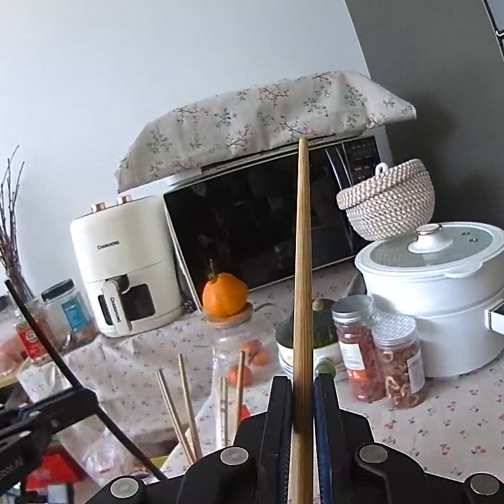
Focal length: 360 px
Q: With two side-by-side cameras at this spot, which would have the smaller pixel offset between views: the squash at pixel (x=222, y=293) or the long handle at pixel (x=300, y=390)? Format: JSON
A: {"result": "the squash"}
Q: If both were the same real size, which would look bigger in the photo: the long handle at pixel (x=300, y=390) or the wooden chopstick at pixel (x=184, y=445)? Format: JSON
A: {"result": "the long handle"}
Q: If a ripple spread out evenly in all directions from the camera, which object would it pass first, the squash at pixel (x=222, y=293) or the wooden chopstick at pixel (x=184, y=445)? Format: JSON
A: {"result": "the wooden chopstick"}
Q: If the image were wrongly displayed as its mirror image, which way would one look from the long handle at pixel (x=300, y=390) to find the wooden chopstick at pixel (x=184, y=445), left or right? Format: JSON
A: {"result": "right"}
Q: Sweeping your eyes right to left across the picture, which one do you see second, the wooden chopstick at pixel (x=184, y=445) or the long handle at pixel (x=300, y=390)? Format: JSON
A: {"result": "the wooden chopstick"}
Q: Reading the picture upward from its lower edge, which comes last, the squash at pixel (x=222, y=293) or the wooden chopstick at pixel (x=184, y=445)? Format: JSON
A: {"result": "the squash"}
